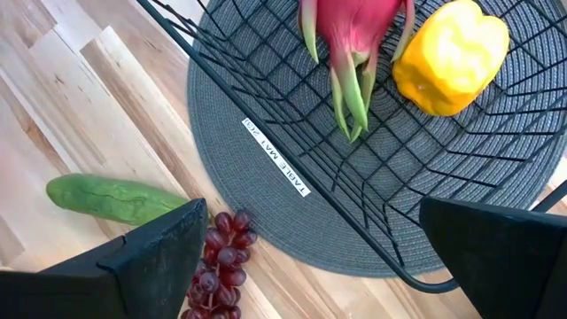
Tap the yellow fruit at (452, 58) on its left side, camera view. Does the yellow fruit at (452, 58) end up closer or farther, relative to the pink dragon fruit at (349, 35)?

farther

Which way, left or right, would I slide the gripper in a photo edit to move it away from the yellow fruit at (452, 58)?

left

